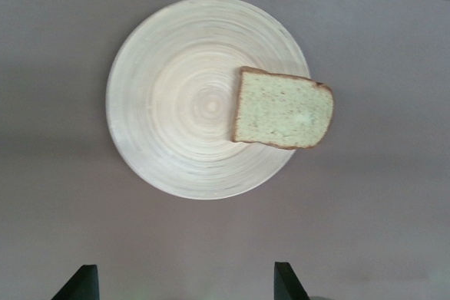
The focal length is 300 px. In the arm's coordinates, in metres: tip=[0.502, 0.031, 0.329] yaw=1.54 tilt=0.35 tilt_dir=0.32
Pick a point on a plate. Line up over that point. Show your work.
Plate: pixel (172, 82)
Spot straight below the gripper: (172, 112)
Error right in the image ≈ 0.003 m
Error up in the image ≈ 0.046 m
Image right, in the arm's axes = (cos(yaw), sin(yaw)) = (cos(1.54), sin(1.54)) = (0.031, 1.000)
Image up, in the arm's axes = (-sin(yaw), cos(yaw)) = (-1.000, 0.031)
Move = error right × image right + error up × image up = 0.003 × (0.031, 1.000) + 0.046 × (-1.000, 0.031) = (-0.046, 0.004) m
Goal = tip + move = (0.502, 0.031) + (-0.046, 0.004) = (0.456, 0.035) m
Distance to move = √((-0.046)² + 0.004²) = 0.046 m
Lined up before the move (within 0.02 m)? 0.046 ≥ 0.02, so no
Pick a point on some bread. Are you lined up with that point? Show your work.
Bread: pixel (285, 110)
Spot straight below the gripper: (172, 112)
Error right in the image ≈ 0.166 m
Error up in the image ≈ 0.004 m
Image right, in the arm's axes = (cos(yaw), sin(yaw)) = (cos(1.54), sin(1.54)) = (0.031, 1.000)
Image up, in the arm's axes = (-sin(yaw), cos(yaw)) = (-1.000, 0.031)
Move = error right × image right + error up × image up = 0.166 × (0.031, 1.000) + 0.004 × (-1.000, 0.031) = (0.001, 0.166) m
Goal = tip + move = (0.502, 0.031) + (0.001, 0.166) = (0.503, 0.197) m
Distance to move = √(0.001² + 0.166²) = 0.166 m
Lined up (within 0.02 m)? 0.166 ≥ 0.02, so no
